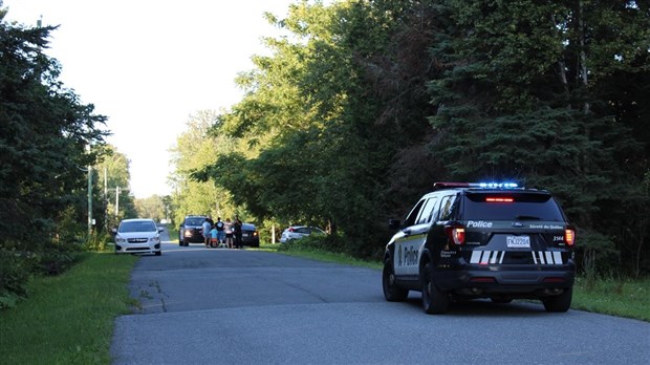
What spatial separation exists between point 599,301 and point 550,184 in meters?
10.1

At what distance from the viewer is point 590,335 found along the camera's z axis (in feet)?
29.7

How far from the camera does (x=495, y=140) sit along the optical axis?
22562 millimetres

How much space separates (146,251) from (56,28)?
1751cm

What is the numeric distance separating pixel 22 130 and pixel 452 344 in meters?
11.3

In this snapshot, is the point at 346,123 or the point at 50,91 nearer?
the point at 50,91

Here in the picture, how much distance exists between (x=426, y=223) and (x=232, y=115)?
42.4 metres

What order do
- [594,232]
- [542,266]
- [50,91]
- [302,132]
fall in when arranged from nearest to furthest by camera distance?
[542,266] < [594,232] < [50,91] < [302,132]

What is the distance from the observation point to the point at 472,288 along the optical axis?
35.2 feet

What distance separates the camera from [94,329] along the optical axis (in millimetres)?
9641

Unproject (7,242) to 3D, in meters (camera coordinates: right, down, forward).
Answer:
(-8.16, 1.55, 19.97)

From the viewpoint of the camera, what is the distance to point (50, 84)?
30.2 m

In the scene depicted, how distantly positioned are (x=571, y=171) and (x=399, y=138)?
10957mm

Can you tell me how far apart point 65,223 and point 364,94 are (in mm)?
16728

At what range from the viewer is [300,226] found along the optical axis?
63562 millimetres

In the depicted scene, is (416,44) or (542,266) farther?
(416,44)

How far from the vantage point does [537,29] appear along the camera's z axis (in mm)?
23344

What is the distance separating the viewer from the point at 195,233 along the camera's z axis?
52938 mm

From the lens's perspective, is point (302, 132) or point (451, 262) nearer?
point (451, 262)

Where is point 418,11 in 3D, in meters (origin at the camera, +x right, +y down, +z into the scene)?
(3.65, -6.67, 30.19)

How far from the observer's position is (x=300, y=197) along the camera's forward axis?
153ft

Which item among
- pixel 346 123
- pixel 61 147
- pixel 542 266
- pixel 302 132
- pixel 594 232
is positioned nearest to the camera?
pixel 542 266

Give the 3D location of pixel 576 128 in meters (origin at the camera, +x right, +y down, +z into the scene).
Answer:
(7.46, -1.60, 23.05)
